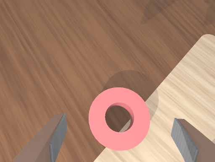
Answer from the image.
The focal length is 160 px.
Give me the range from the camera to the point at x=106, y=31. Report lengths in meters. 0.234 m
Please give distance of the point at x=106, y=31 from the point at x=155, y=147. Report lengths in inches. 6.6 in
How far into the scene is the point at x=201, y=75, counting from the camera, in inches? 8.6 in
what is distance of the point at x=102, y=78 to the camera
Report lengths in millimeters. 208 mm
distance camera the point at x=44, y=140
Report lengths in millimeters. 70 mm
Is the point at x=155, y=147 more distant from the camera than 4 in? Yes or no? yes
